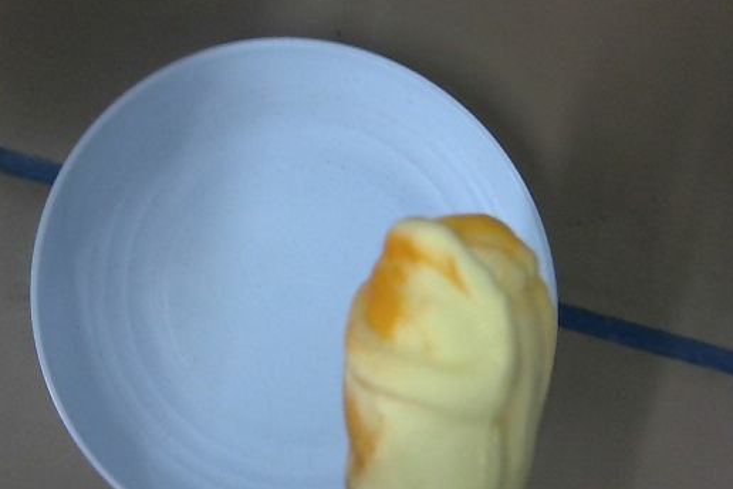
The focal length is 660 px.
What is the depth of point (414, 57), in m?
0.26
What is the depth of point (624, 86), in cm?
26.2
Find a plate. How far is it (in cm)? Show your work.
Pixel: (219, 215)
Edges: (84, 452), (438, 88)
Size in pixels = √((438 − 84)² + (452 − 88)²) = 508 px
Real size ≈ 19.6 cm
Depth = focal length × real size ÷ size in pixels = 660 × 19.6 ÷ 508 = 25.5 cm
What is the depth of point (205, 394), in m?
0.28
